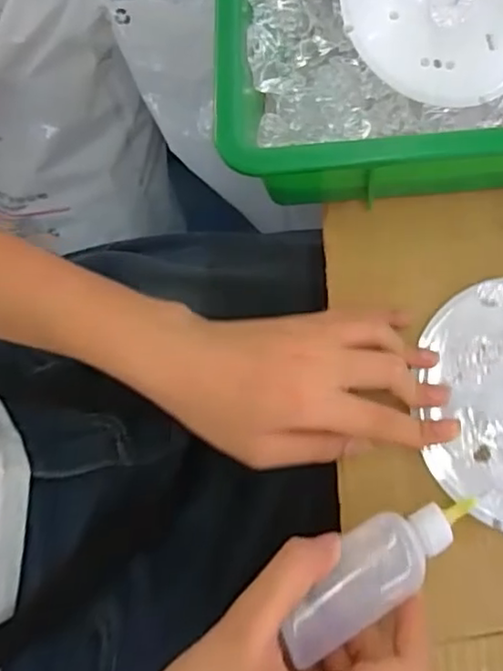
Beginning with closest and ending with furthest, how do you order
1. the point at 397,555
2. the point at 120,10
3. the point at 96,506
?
the point at 397,555
the point at 96,506
the point at 120,10

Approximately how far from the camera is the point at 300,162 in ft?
0.957

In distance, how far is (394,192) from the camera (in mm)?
363

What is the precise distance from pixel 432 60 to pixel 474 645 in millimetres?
306

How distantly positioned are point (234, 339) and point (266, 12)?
194mm

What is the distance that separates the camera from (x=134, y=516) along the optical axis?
1.535ft

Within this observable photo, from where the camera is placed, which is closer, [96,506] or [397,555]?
[397,555]

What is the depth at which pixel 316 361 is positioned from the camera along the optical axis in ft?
1.067

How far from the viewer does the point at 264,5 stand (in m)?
0.336

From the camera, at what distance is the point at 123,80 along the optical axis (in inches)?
32.16

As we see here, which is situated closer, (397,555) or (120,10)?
(397,555)

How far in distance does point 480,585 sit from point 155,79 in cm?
64.9

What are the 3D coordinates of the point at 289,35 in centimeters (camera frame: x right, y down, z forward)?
(1.9, -18.5, 34.1)

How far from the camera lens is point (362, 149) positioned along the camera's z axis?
28.5 cm

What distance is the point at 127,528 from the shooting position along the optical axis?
1.524 feet

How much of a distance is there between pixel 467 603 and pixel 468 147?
22.7 centimetres

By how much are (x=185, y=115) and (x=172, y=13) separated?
130 mm

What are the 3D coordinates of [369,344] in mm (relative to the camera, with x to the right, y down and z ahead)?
(63, 2, 324)

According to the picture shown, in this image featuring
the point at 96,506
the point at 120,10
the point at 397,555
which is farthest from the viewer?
the point at 120,10

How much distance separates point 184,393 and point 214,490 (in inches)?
6.11

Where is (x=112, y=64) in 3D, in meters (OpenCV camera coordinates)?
(-0.191, -0.368, 0.798)

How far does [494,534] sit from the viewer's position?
1.109 ft

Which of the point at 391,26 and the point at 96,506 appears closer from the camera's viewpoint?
the point at 391,26
